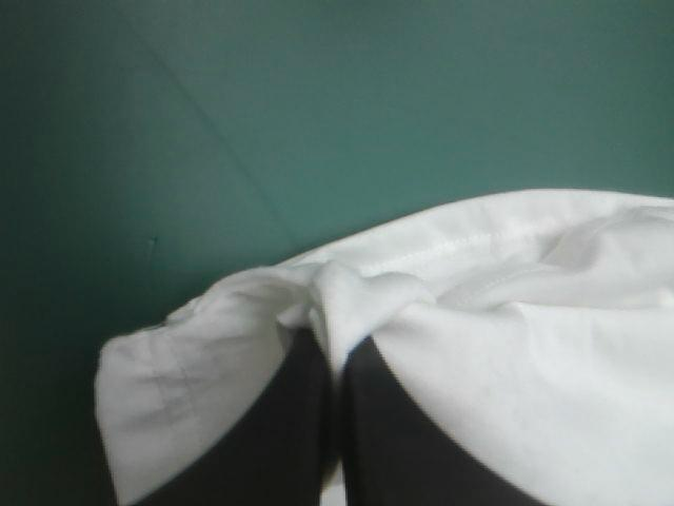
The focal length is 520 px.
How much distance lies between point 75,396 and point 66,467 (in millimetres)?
18

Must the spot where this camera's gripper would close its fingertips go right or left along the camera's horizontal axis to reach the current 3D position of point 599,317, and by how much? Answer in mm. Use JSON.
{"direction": "right", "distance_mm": 89}

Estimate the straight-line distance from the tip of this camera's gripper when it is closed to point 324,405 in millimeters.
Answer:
26

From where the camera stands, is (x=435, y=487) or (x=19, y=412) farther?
(x=19, y=412)

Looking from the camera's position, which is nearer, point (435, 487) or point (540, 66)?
point (435, 487)

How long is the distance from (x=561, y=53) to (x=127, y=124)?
0.175m

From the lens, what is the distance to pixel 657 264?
182 mm

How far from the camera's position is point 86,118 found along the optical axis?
15.3 centimetres

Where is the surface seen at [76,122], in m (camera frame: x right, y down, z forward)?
(-0.074, -0.030, 0.151)

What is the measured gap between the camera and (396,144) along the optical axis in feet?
0.610

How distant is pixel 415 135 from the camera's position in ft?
0.621

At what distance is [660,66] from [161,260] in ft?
0.768

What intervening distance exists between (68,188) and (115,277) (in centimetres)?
2.8

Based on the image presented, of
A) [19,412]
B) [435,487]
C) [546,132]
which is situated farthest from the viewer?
[546,132]

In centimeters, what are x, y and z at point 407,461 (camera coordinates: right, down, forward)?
(1.0, 3.0, 6.8)

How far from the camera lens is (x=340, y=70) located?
0.183 m

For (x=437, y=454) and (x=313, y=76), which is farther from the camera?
(x=313, y=76)

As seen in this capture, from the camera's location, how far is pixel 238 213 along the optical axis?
164 mm

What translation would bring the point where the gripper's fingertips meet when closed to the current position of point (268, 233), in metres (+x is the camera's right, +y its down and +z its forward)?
(-0.022, -0.029, 0.045)

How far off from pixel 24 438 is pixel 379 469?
0.114m

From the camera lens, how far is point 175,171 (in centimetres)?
15.9

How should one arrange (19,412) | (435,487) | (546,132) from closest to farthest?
(435,487) < (19,412) < (546,132)

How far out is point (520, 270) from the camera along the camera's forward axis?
0.178m

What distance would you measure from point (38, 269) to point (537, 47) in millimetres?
199

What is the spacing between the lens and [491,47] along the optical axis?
208 millimetres

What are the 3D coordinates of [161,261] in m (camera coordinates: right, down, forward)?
(-0.050, 0.010, 0.154)

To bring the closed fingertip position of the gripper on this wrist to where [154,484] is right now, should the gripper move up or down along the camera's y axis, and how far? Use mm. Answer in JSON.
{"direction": "down", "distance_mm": 34}
